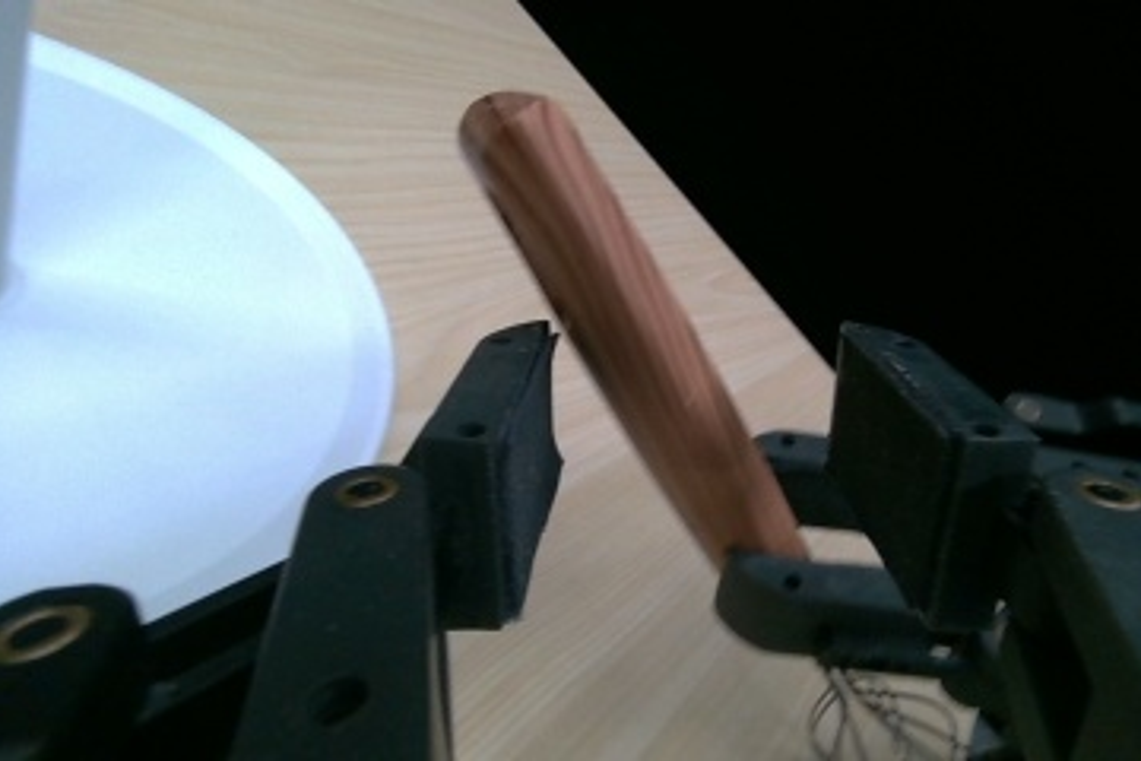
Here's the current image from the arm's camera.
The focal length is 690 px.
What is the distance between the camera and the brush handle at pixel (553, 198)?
10 centimetres
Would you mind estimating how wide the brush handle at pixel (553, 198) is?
2 centimetres
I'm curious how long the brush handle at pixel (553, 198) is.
9 centimetres
